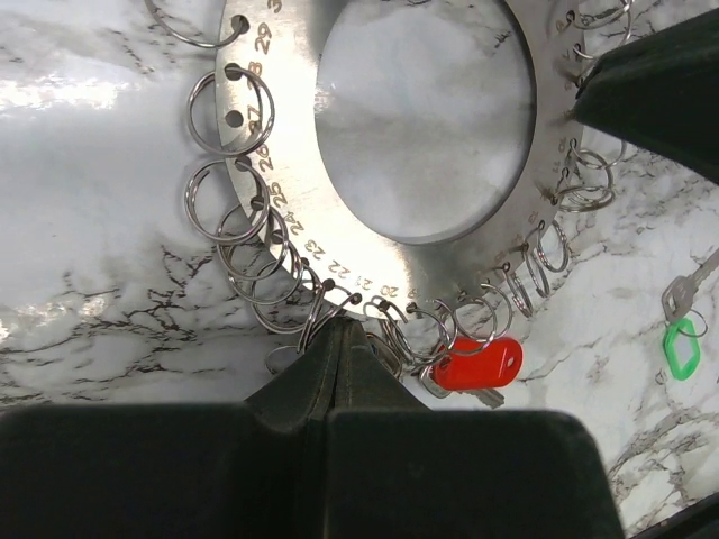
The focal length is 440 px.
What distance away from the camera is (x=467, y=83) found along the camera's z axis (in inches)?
5.87

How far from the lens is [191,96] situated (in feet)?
0.377

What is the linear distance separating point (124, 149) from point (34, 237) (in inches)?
1.22

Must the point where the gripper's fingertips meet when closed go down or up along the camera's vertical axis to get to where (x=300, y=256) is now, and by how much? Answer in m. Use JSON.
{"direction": "up", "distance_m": 0.024}

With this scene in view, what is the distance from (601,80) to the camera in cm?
9.9

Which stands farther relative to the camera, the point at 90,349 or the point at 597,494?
the point at 90,349

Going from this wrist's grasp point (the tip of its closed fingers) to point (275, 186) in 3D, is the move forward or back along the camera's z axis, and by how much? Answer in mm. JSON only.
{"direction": "back", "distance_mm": 22}

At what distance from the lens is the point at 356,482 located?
0.031 metres

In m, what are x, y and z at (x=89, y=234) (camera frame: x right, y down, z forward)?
(-0.071, -0.011, 0.114)

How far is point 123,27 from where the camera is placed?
105 mm

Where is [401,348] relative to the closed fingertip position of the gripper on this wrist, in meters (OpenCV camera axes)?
(0.021, 0.009, 0.015)

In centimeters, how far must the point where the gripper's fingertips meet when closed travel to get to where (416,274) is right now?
3.2

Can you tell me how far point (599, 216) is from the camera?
195 millimetres

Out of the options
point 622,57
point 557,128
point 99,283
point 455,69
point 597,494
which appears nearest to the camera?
point 597,494

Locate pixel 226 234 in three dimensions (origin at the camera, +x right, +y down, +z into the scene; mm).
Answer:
(-40, -12, 129)

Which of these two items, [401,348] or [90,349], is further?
[401,348]

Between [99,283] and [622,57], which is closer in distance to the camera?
[622,57]

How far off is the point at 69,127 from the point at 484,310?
0.151 m

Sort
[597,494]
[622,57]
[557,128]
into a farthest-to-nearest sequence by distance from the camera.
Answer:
[557,128] → [622,57] → [597,494]

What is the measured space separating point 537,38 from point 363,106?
0.240 feet

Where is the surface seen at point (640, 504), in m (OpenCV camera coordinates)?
(0.184, 0.152, 0.287)

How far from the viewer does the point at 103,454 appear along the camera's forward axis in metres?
0.032

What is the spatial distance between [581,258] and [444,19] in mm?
119

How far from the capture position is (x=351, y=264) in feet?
0.475

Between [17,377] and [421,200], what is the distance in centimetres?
13.0

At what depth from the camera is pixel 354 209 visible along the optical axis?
0.471 feet

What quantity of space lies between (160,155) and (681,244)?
248 millimetres
